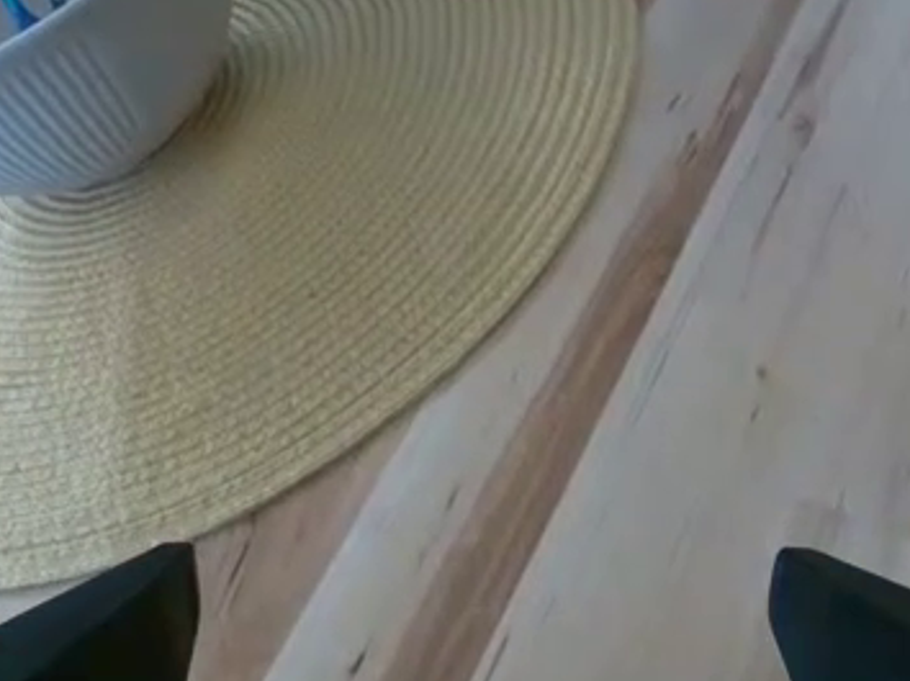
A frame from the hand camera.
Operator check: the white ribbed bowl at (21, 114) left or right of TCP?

left

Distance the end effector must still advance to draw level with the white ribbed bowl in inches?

6.4 in

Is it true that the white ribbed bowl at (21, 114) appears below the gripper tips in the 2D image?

no

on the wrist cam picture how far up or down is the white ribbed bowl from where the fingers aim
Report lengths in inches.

up 2.5 in

